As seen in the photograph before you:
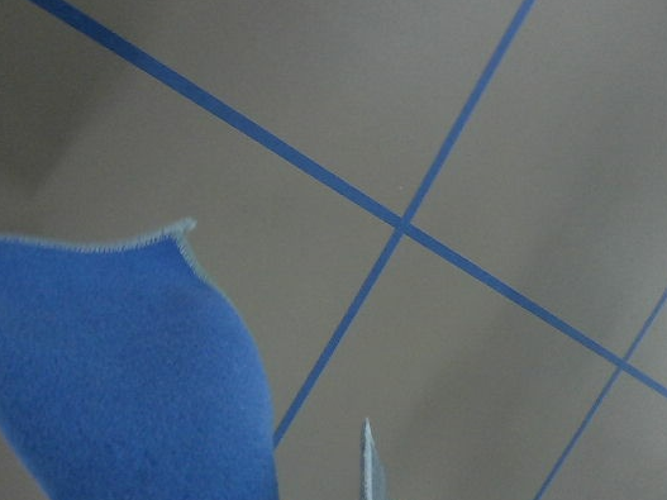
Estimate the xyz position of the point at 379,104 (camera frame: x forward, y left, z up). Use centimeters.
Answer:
(44.6, -3.4, 11.0)

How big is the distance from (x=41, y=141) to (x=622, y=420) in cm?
73.2

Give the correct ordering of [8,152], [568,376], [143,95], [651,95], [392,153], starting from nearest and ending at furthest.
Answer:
[8,152], [143,95], [392,153], [651,95], [568,376]

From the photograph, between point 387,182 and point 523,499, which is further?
point 523,499

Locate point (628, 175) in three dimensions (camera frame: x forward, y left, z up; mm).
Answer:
(606, -299, 76)

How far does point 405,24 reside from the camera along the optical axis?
436 mm

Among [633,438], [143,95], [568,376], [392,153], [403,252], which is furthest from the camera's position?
[633,438]

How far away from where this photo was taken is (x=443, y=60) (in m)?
0.460

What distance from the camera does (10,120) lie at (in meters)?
0.339

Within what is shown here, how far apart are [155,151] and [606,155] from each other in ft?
1.417

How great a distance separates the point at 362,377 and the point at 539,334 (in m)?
0.215

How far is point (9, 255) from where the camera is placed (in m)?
0.287

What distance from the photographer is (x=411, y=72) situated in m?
0.451

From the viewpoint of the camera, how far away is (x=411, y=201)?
490mm

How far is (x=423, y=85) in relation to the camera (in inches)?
18.09

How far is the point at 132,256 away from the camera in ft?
1.092

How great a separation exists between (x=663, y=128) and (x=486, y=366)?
302mm

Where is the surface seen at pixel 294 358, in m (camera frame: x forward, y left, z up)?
(0.485, 0.033, -0.090)

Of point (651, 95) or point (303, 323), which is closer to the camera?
point (303, 323)

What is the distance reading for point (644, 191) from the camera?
627 mm

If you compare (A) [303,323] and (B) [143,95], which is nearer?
(B) [143,95]

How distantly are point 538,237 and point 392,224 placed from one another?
0.171 metres

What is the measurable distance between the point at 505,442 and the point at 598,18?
43.8 cm
